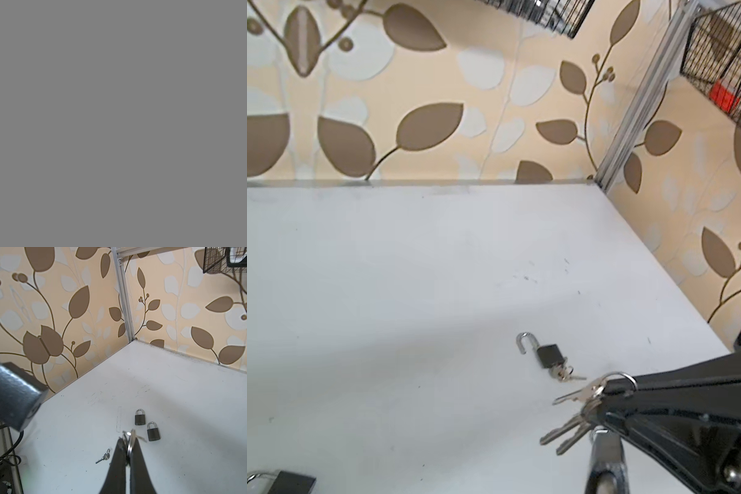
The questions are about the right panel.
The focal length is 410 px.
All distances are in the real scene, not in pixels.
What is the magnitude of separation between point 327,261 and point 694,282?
66.1 centimetres

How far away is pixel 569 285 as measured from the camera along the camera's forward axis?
679 millimetres

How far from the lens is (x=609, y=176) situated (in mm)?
966

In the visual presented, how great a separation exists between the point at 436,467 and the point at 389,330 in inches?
6.62

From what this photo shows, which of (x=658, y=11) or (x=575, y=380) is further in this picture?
(x=658, y=11)

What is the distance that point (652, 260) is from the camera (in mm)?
798

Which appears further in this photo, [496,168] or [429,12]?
[496,168]

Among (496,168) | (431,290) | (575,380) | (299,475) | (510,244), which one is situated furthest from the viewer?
(496,168)

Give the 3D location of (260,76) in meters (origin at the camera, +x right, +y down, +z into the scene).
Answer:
(-0.257, -0.181, 0.602)

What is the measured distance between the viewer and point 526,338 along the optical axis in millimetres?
580

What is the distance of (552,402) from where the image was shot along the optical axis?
20.19 inches

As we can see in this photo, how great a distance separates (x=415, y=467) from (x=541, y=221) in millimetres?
464

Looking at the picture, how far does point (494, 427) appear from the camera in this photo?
18.72 inches

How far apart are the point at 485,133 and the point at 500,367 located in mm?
413

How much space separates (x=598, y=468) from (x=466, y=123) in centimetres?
70.5

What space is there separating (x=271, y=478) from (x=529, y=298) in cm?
35.5

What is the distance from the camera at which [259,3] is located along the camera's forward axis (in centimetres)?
55.4

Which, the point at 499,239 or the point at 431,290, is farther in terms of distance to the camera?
the point at 499,239

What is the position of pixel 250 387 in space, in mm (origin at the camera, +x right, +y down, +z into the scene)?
(-221, 129, 459)

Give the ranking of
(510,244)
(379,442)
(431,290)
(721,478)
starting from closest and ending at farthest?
(721,478), (379,442), (431,290), (510,244)

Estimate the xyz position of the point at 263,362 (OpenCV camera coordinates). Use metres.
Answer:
(-0.218, 0.112, 0.479)

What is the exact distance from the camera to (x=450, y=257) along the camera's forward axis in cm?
65.2

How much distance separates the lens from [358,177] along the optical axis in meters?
0.740
